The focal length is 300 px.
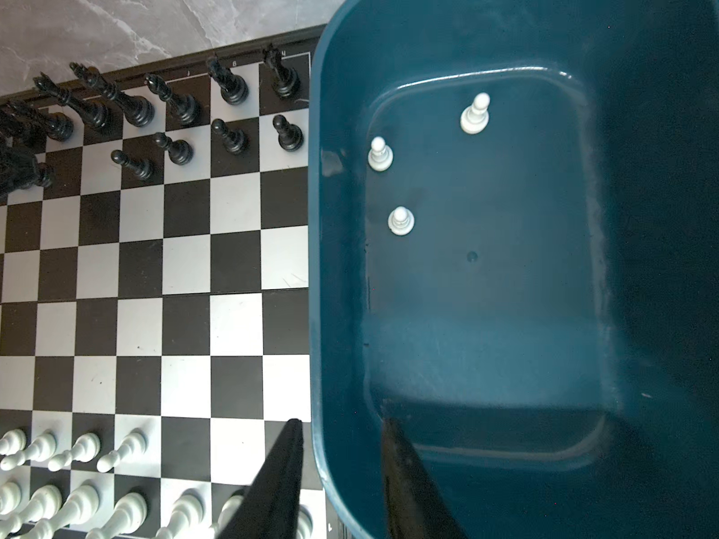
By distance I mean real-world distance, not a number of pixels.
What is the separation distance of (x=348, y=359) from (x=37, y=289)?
23.8 centimetres

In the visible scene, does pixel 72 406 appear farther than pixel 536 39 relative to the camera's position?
Yes

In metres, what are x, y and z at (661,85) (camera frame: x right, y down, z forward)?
(0.135, -0.078, 0.143)

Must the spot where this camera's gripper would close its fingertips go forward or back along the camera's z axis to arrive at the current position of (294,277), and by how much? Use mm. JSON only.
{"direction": "forward", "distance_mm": 88}

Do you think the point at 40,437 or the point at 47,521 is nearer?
the point at 47,521

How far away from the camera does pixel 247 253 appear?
189mm

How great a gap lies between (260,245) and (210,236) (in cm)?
3.6

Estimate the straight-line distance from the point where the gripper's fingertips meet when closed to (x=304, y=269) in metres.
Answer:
0.104

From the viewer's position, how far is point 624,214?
0.544 ft

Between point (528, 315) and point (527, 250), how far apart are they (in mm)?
35

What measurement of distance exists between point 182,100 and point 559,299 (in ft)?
0.846

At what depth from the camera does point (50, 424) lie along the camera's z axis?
20.1 cm

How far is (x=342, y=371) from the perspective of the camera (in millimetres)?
158

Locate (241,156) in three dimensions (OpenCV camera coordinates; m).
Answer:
(-0.079, -0.070, 0.193)

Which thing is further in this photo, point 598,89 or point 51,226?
point 51,226

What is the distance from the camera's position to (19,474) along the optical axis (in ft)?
0.666

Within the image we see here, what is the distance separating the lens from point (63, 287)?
206 millimetres

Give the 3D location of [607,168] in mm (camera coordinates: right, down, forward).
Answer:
(136, -53, 174)

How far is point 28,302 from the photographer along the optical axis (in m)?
0.210

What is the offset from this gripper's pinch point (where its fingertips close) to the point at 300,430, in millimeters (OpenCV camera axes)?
(-12, -1, -1)

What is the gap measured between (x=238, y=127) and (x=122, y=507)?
9.24 inches

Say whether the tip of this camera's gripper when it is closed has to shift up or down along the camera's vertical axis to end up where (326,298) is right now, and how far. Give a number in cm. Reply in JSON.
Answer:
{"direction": "up", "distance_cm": 3.6}

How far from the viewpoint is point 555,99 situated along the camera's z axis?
184 mm

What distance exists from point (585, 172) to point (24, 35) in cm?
47.1

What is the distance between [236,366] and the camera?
0.185m
